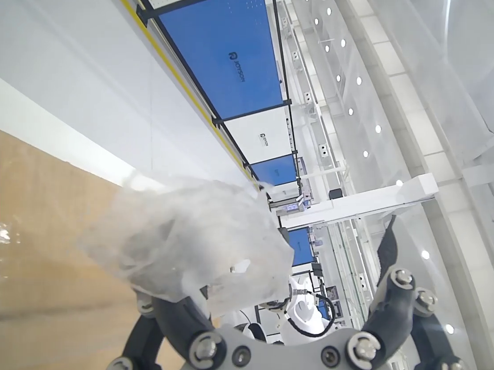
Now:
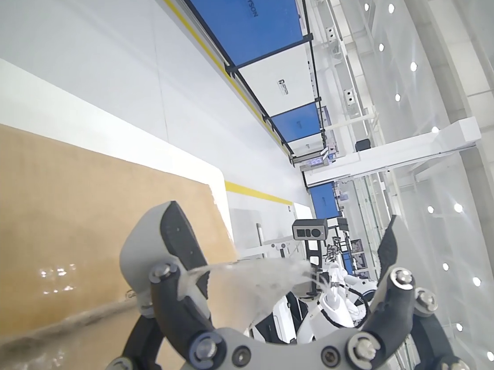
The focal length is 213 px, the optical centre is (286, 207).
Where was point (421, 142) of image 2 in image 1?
[387, 193]
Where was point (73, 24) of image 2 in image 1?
[79, 73]
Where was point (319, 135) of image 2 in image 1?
[295, 182]
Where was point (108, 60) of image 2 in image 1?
[107, 106]
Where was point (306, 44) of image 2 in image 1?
[285, 106]
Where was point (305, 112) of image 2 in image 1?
[283, 162]
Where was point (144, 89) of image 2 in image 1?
[135, 133]
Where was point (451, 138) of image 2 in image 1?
[413, 191]
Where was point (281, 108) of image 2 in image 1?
[261, 157]
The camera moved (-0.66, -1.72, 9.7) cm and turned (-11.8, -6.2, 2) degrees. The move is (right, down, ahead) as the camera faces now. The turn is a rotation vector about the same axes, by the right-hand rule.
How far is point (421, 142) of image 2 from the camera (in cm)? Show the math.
Match in image 1: (387, 193)
Lens distortion: small
Corrected for the turn = (387, 193) rotated by (11.8, 6.2, -2) degrees = (420, 141)
Shift in x = 420 - 421 = -1 px, too small to triangulate
Estimated depth ≈ 492.3 cm
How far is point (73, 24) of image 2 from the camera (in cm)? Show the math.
Match in image 1: (79, 73)
Lens distortion: too large to triangulate
Estimated depth ≈ 85.7 cm
